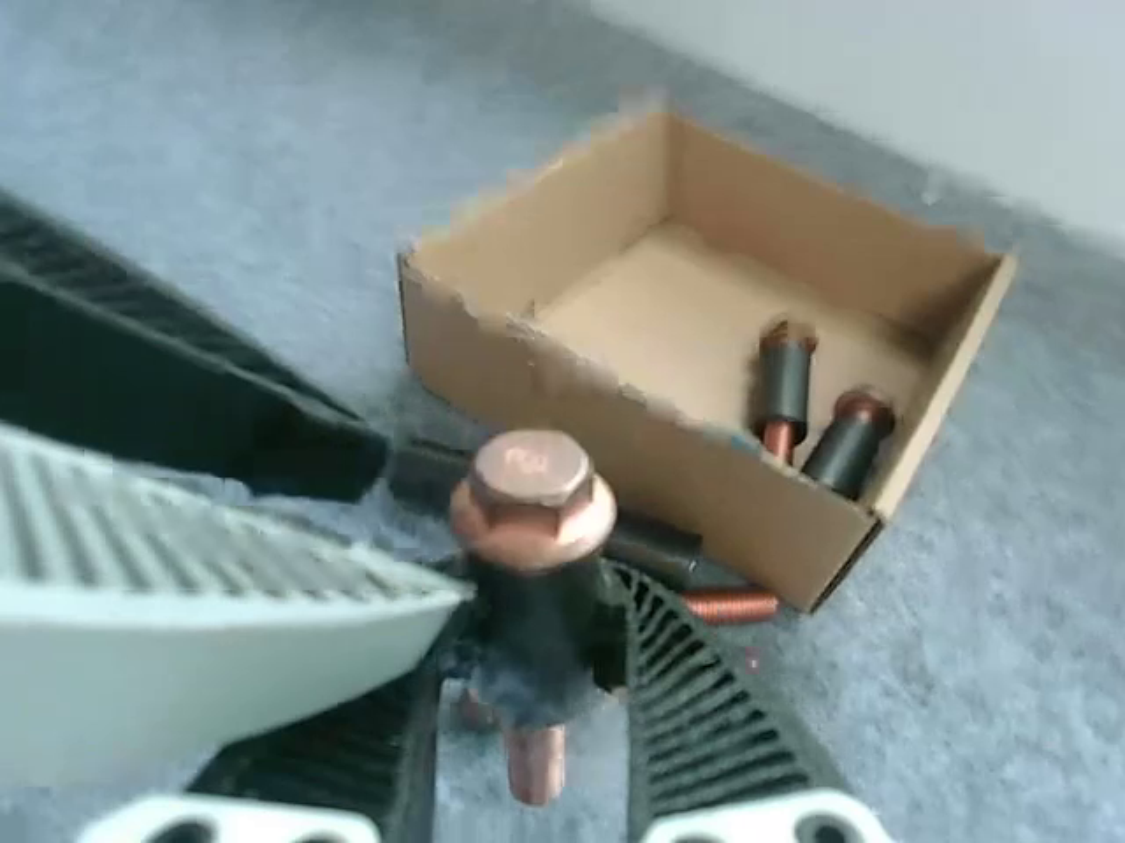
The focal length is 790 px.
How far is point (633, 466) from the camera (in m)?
0.227
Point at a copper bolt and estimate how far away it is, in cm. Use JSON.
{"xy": [721, 606], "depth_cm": 21.8}
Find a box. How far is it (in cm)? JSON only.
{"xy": [595, 302], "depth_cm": 30.9}
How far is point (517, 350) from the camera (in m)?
0.223
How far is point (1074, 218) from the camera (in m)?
0.406
